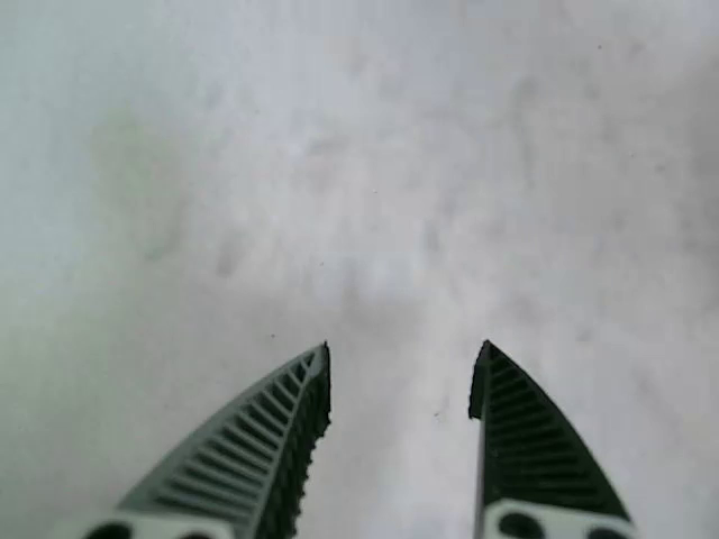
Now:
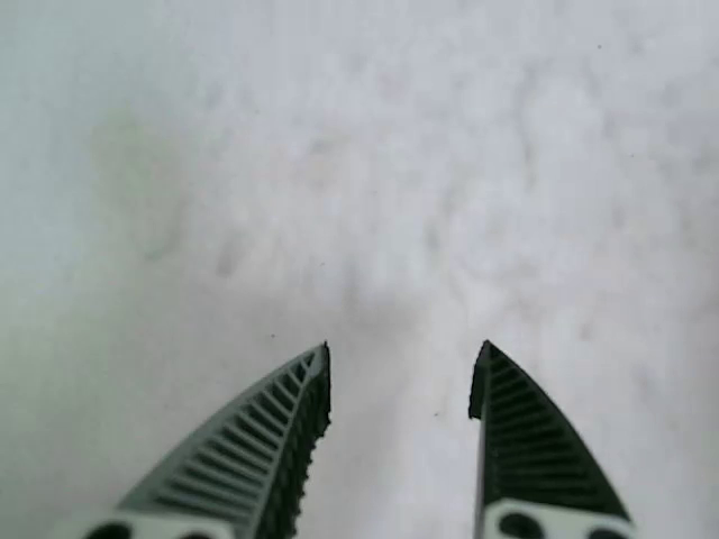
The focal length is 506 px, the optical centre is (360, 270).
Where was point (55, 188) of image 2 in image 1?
[54, 187]
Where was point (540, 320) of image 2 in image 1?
[539, 322]
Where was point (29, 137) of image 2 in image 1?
[28, 137]
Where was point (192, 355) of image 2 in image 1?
[192, 355]
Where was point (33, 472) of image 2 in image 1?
[32, 471]
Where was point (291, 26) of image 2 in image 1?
[291, 27]
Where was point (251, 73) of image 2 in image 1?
[251, 74]
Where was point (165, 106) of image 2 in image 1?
[165, 106]
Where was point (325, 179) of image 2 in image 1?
[325, 180]
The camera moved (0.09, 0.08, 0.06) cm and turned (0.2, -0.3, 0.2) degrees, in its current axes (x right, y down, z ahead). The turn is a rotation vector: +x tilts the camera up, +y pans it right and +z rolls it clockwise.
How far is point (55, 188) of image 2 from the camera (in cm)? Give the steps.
Match in image 1: (54, 187)
Lens distortion: small
With the camera's turn undone = (54, 187) rotated by (-0.2, 0.3, -0.2) degrees = (57, 190)
Disparity in x = 57 - 55 = 2 px, too small to triangulate
Estimated depth ≈ 18.8 cm
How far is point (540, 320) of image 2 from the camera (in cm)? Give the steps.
Match in image 1: (539, 322)
Lens distortion: small
With the camera's turn undone = (539, 322) rotated by (-0.2, 0.3, -0.2) degrees = (542, 323)
Disparity in y = 323 - 320 = 3 px, too small to triangulate
Estimated depth ≈ 15.2 cm
